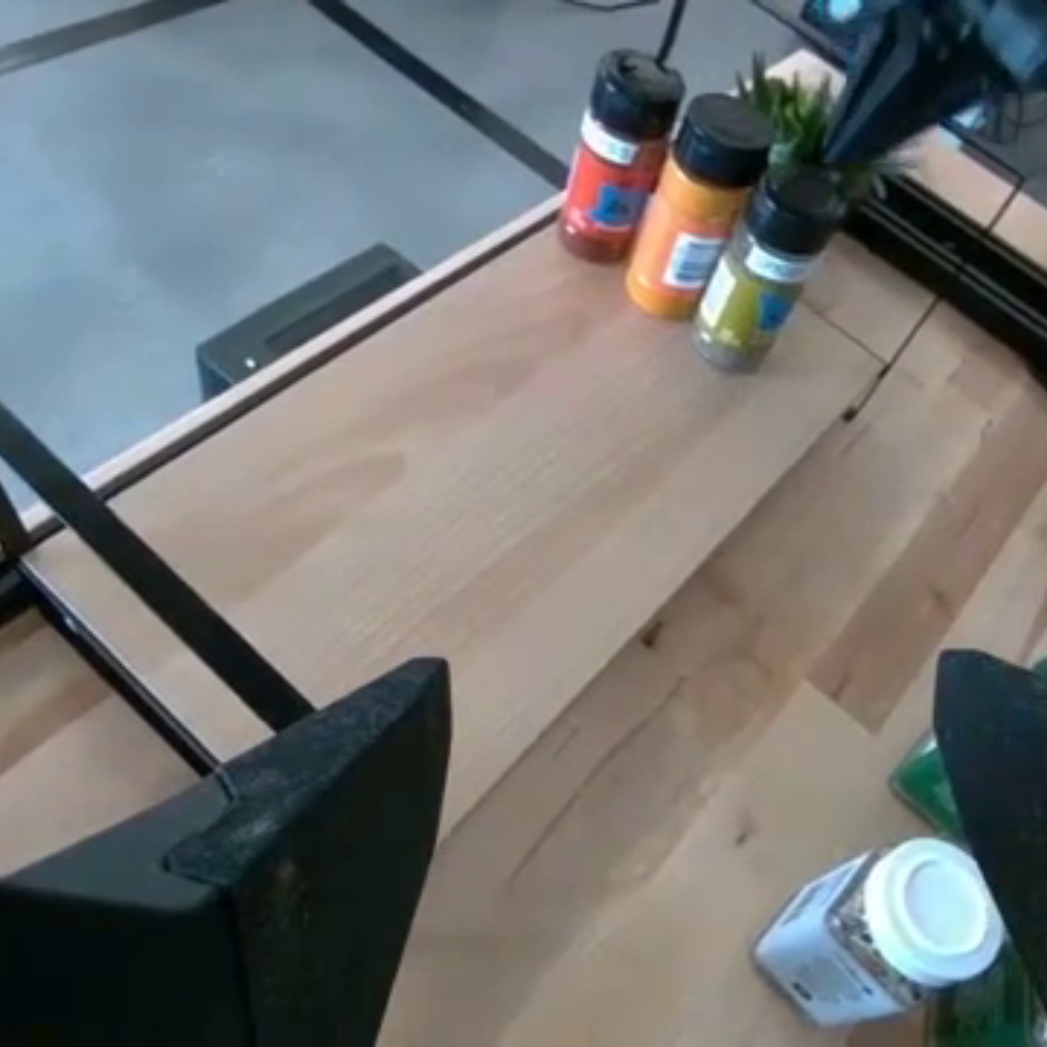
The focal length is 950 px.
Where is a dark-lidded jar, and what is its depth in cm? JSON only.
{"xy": [801, 202], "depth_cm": 43.1}
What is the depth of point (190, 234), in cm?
158.4
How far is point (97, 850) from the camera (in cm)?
6.3
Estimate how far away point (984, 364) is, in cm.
63.9
